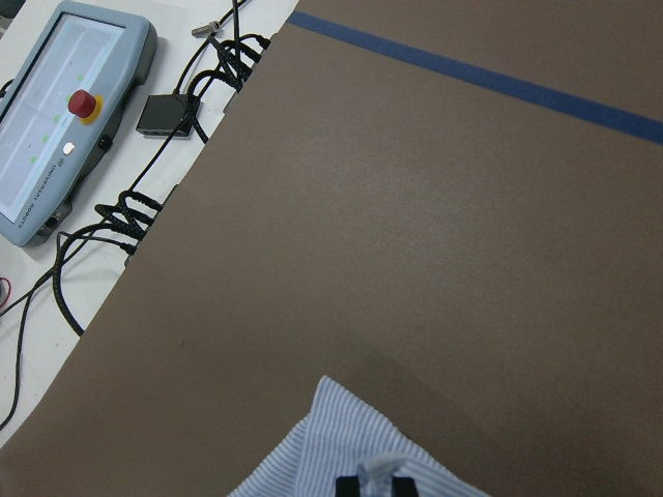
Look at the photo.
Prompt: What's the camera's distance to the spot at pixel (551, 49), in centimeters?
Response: It's 24.1 cm away.

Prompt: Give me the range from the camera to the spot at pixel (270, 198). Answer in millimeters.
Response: Its depth is about 291 mm.

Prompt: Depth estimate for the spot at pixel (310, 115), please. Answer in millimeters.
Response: About 298 mm from the camera.

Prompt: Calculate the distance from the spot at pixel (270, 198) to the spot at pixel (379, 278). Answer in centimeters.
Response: Estimated: 9.0 cm.

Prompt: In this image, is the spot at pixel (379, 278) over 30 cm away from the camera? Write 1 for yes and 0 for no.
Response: 0

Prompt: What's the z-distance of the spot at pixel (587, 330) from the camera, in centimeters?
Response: 19.6 cm, roughly.

